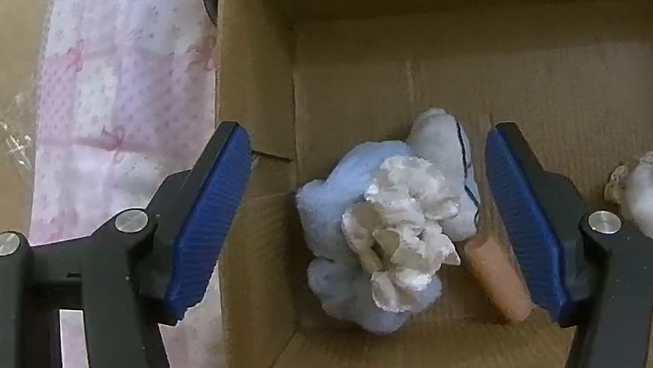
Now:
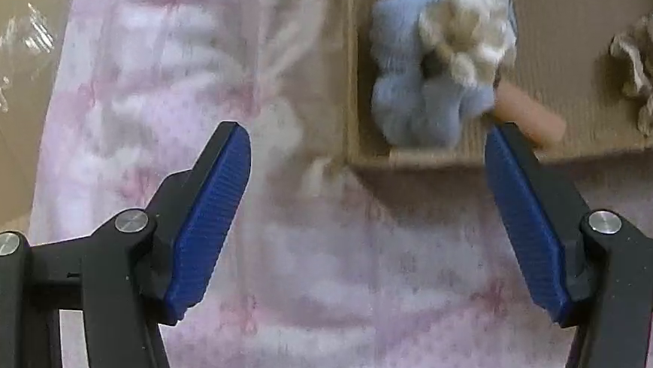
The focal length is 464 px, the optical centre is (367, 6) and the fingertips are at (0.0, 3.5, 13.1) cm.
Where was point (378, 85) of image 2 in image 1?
[311, 270]
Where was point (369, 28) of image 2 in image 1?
[296, 215]
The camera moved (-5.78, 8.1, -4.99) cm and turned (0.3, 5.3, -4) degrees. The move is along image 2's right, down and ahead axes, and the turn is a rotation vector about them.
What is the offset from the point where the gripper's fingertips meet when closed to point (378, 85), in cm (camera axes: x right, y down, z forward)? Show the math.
Match in image 1: (311, 270)
Lens distortion: too large to triangulate
Depth ≈ 23.5 cm
Right of the camera = (x - centre x) · depth / focal length = (378 - 367) · 23.5 / 464 = 0.6 cm
Down from the camera = (y - centre y) · depth / focal length = (85 - 6) · 23.5 / 464 = 4.0 cm
Offset = (right, down, depth) - fingertips = (0.6, 4.0, 23.5) - (0.0, 3.5, 13.1) = (0.6, 0.5, 10.4) cm
Between the fingers? no
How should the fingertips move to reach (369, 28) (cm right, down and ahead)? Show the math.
Match in image 1: (296, 215)
Lens distortion: large, but it mostly cancels out here
Without the rotation = (296, 215) rotated by (-0.3, -5.3, 4) degrees = (236, 215)
Shift in y = 215 - 28 = 187 px
Pixels from centre = 215 - 6 = 209 px
Depth = (focal length · move down - pixels from centre · move ahead) / shift = (464 · 8.1 - 209 · (-4.99)) / 187 = (3758.4 - (-1042.91)) / 187 = 4801.31 / 187 = 25.7 cm
Right of the camera = (x - centre x) · depth / focal length = (369 - 367) · 25.7 / 464 = 0.1 cm
Down from the camera = (y - centre y) · depth / focal length = (28 - 6) · 25.7 / 464 = 1.2 cm
Offset = (right, down, depth) - fingertips = (0.1, 1.2, 25.7) - (0.0, 3.5, 13.1) = (0.1, -2.3, 12.6) cm
Between the fingers? no
